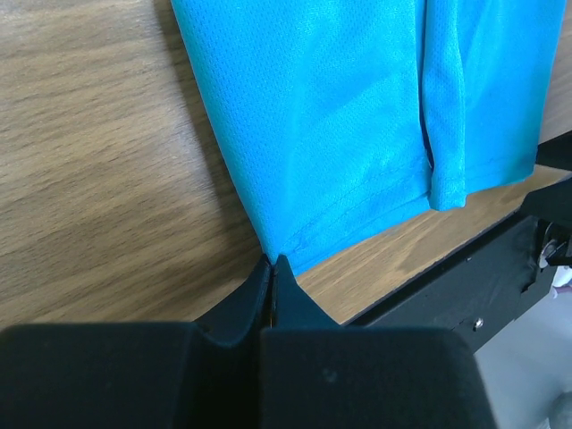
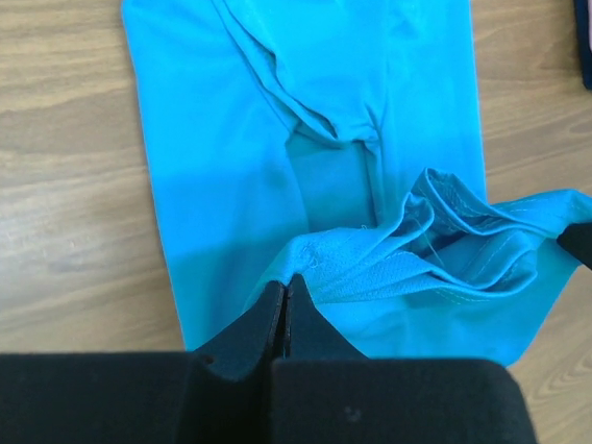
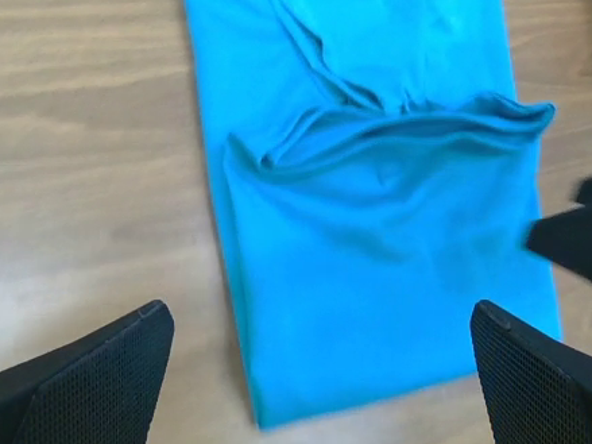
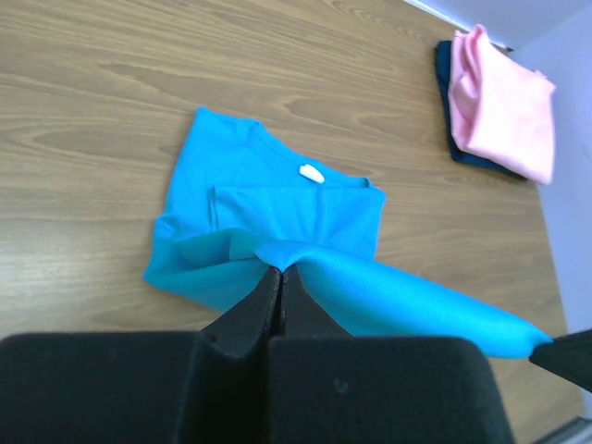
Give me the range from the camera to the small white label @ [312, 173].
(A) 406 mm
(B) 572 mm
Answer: (A)
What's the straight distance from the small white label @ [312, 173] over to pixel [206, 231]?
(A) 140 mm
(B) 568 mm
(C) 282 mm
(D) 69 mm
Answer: (A)
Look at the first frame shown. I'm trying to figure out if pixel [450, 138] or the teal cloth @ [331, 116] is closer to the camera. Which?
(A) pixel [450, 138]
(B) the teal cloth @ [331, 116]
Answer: (B)
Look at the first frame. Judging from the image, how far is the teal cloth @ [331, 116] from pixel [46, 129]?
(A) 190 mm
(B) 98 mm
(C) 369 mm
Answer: (B)
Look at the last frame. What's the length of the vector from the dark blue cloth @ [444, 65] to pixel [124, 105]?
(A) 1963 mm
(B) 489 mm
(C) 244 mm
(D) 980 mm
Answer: (B)
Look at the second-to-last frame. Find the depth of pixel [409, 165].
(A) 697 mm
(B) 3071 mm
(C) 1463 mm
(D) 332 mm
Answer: (D)
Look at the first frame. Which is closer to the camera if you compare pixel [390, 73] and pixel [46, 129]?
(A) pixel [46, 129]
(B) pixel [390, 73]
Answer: (A)
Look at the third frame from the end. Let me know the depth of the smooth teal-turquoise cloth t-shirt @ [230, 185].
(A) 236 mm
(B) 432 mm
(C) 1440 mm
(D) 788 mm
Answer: (A)
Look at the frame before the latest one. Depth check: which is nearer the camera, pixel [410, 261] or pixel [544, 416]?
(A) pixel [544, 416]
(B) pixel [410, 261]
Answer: (A)
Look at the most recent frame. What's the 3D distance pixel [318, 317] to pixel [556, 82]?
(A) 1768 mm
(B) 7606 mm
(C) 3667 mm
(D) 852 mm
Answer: (D)
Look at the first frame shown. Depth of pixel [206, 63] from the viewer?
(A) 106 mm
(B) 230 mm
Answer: (A)
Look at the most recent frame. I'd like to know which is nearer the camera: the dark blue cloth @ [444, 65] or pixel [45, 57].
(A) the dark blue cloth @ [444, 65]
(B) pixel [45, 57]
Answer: (B)
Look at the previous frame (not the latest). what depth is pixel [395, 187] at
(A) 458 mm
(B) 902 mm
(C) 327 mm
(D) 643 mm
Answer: (C)
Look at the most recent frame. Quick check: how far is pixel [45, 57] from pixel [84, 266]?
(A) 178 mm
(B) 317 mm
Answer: (A)
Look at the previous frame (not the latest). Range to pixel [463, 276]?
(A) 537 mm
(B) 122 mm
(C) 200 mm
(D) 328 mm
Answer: (D)
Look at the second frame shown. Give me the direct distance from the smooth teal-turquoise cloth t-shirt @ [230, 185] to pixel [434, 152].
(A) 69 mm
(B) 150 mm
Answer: (B)
